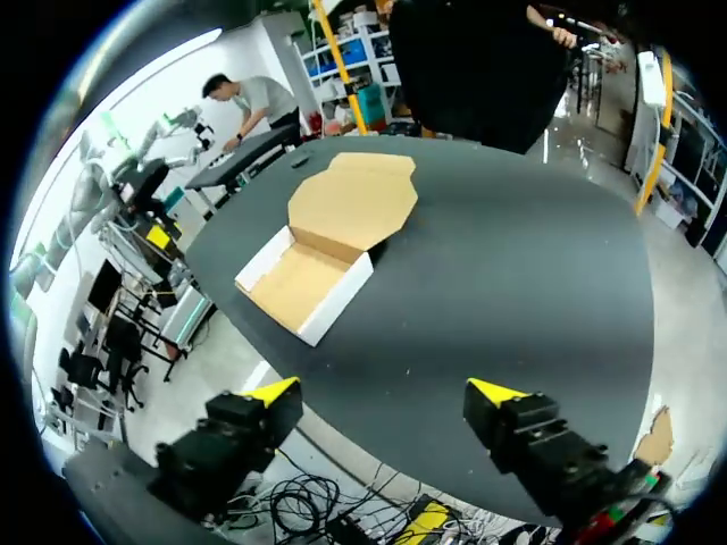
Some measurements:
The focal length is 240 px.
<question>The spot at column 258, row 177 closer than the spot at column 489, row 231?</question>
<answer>Nope</answer>
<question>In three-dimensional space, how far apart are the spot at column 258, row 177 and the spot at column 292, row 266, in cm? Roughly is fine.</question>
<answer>62</answer>
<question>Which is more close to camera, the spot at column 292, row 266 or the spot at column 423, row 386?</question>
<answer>spot at column 423, row 386</answer>
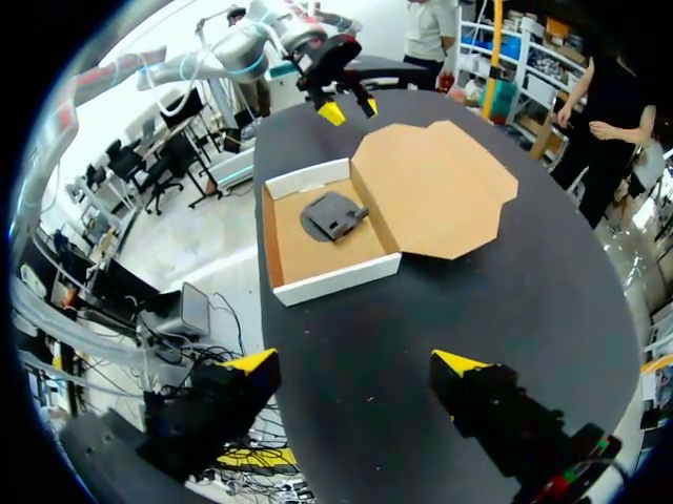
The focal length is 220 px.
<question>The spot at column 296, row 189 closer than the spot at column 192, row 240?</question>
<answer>Yep</answer>
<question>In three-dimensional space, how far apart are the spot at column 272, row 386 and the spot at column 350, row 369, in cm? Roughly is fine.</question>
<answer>14</answer>
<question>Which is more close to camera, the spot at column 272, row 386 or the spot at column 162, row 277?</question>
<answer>spot at column 272, row 386</answer>
